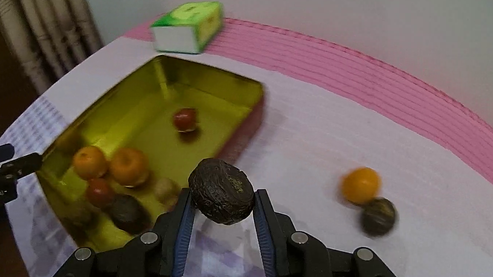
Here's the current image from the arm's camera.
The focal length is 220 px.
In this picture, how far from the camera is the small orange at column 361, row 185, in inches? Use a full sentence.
The small orange at column 361, row 185 has a depth from the camera of 6.7 in.
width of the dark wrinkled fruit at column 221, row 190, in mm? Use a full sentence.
The physical width of the dark wrinkled fruit at column 221, row 190 comes out to 36 mm.
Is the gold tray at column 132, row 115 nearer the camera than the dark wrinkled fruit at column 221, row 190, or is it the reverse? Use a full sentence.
Checking the gold tray at column 132, row 115 against the dark wrinkled fruit at column 221, row 190, the one with less depth is the dark wrinkled fruit.
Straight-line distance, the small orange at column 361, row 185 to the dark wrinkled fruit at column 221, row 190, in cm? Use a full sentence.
The vector from the small orange at column 361, row 185 to the dark wrinkled fruit at column 221, row 190 has a length of 14.2 cm.
